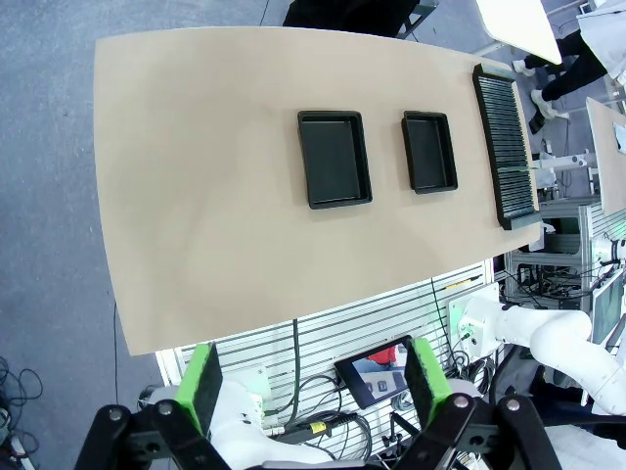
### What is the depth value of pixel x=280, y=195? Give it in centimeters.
66

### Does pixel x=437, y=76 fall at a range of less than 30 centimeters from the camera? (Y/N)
N.

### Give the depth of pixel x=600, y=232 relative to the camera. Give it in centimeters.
160

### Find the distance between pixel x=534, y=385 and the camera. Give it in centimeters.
249

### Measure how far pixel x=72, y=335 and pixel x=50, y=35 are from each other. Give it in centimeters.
135

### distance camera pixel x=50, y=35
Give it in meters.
1.07

